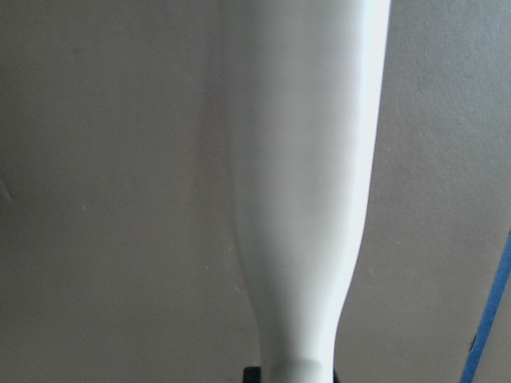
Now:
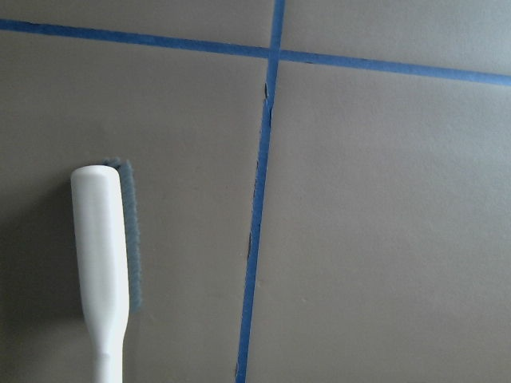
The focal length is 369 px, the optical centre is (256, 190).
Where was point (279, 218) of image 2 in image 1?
out of view
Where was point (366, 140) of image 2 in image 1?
out of view
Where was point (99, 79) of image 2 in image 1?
out of view
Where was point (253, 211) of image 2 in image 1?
out of view
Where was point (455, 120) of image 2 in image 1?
out of view
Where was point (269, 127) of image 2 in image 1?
out of view
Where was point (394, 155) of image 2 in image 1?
out of view
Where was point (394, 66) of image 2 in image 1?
out of view
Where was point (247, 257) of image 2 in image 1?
out of view
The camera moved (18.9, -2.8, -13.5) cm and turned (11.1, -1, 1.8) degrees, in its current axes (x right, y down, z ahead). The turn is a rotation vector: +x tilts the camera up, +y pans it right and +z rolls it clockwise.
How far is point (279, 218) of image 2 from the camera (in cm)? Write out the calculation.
Same point in image 1: out of view, so can't triangulate
Depth ≈ 37.1 cm
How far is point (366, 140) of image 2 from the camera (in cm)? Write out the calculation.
Same point in image 1: out of view, so can't triangulate
Depth ≈ 37.0 cm
